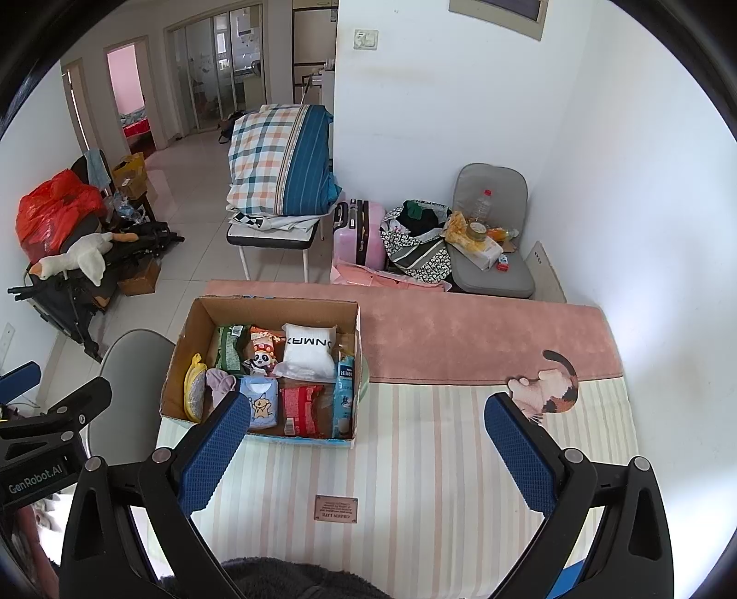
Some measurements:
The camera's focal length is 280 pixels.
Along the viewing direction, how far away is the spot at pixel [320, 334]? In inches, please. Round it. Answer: 21 inches
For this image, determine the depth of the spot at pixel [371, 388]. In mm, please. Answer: 539 millimeters
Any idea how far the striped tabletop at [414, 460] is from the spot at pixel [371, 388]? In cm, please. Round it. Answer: 16 centimeters
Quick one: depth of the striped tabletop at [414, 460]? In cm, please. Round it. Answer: 46 centimeters
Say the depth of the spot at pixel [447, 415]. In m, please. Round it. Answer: 0.51 meters
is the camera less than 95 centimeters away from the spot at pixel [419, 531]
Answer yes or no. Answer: yes
